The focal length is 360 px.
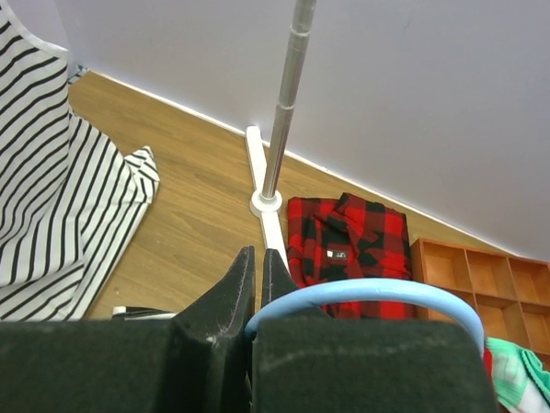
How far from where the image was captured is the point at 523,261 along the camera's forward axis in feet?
2.179

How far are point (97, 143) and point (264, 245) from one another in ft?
1.074

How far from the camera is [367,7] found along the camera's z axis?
51.2 cm

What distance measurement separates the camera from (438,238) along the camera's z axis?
721 millimetres

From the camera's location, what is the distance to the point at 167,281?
58.1 cm

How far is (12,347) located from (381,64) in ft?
2.003

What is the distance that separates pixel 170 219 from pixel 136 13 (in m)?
0.396

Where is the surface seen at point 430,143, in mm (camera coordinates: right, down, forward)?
(273, -111, 630)

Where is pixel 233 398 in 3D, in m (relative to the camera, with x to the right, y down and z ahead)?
(-0.008, 0.035, 0.066)

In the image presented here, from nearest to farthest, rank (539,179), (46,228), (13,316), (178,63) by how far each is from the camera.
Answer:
(13,316), (46,228), (539,179), (178,63)

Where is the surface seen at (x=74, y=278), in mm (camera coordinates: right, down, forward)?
(-299, 107, 532)

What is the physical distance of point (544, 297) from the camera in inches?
25.70

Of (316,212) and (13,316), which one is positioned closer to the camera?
(13,316)

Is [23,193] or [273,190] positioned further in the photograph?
[273,190]

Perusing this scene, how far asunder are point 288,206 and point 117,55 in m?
0.495

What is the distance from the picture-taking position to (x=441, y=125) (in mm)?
597

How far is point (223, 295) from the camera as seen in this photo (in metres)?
0.094

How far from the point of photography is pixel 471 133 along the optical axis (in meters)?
0.588

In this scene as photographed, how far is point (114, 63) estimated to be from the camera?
2.592 feet

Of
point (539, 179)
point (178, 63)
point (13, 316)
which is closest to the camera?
point (13, 316)

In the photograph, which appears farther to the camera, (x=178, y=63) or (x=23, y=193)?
(x=178, y=63)

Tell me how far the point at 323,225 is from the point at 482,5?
0.397 meters

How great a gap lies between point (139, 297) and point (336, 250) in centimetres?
33.5
